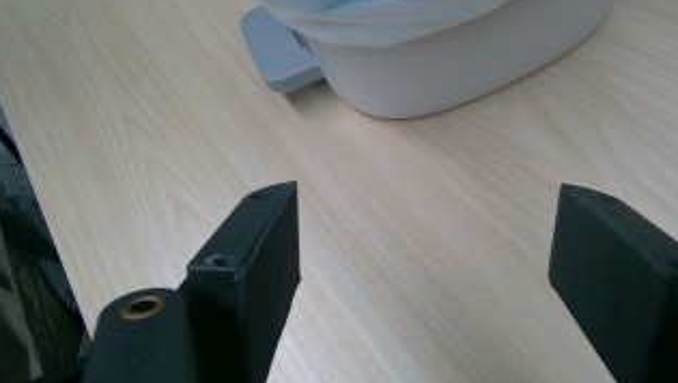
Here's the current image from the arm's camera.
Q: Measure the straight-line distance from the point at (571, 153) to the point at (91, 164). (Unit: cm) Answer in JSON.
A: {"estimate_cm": 27.8}
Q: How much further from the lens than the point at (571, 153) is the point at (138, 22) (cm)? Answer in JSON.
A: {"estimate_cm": 14.0}
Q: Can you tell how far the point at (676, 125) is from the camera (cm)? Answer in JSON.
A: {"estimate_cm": 21.1}
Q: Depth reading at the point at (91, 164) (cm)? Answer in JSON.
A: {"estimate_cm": 30.2}
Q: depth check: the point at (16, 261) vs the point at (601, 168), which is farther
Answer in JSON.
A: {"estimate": "point at (16, 261)"}
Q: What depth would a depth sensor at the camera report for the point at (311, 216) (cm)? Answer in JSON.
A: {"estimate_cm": 24.3}
